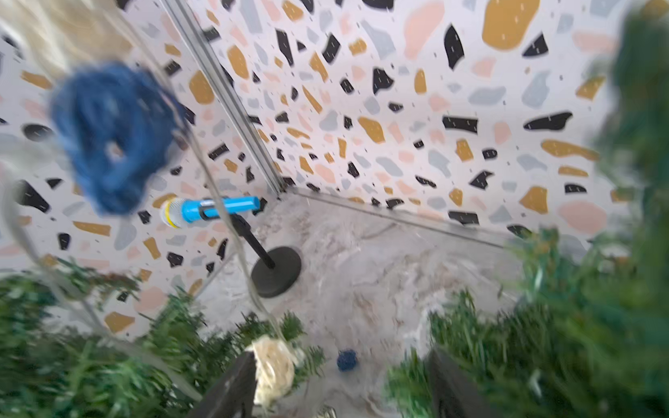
In this image, the depth of pixel 385,36 is roughly 0.387 m.
As for pixel 517,408 and pixel 343,226, the farther away is pixel 343,226.
Relative to the camera, pixel 32,368 sits at a depth of 0.146 m.
The z-distance from the camera to pixel 57,411 is 0.143 m.
A straight line from pixel 382,316 to pixel 57,411 would be 0.391 m long.
Looking through the camera, pixel 382,316 is about 0.456 m away.
